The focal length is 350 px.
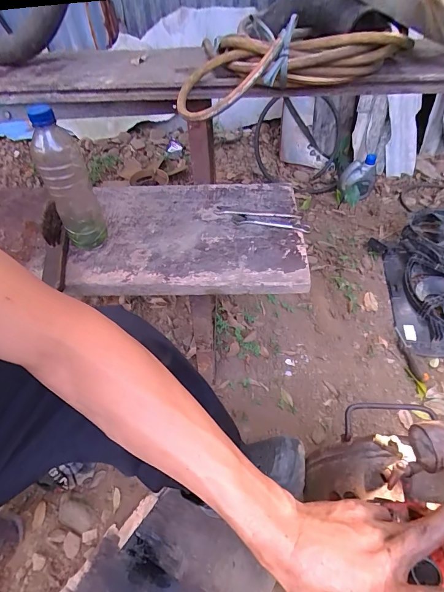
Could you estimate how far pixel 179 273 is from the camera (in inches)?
22.17

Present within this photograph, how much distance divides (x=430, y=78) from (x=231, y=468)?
587 mm

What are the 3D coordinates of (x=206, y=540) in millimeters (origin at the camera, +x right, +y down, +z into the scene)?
(-30, 471, 667)

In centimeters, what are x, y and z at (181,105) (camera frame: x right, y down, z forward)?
(-6.1, -28.6, 52.1)

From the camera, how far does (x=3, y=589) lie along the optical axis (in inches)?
25.15

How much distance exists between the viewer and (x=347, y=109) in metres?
1.41

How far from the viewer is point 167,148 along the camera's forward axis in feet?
4.96

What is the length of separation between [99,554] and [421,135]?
1992 millimetres

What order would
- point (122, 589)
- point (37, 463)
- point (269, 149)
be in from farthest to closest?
point (269, 149) → point (122, 589) → point (37, 463)

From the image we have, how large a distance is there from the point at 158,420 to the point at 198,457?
45mm

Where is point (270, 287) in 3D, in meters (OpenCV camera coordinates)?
(0.078, -0.013, 0.554)

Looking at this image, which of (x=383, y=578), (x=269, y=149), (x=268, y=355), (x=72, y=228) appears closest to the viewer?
(x=383, y=578)

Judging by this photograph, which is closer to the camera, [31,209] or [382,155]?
[31,209]

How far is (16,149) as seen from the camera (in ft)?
5.07

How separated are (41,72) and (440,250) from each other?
1.09 m

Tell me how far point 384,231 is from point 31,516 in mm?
1325

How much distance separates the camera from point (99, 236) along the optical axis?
613 mm

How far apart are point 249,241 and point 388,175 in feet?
4.05

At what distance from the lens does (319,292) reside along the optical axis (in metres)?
1.08

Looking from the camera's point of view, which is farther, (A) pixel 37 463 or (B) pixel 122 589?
(B) pixel 122 589

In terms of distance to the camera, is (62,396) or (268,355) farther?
(268,355)

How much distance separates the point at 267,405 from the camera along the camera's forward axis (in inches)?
33.65

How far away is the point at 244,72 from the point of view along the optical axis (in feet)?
1.60
